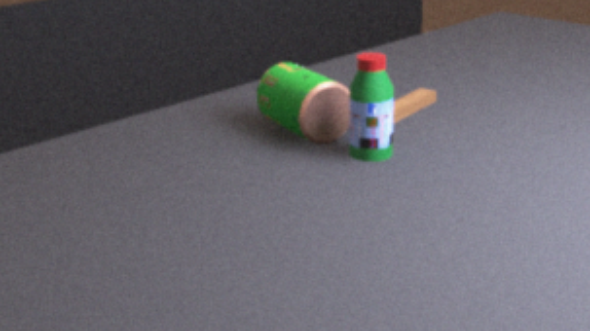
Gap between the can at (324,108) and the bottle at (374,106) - 28 millimeters
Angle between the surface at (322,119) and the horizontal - 90°
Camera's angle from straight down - 69°
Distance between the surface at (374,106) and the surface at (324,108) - 78 millimeters
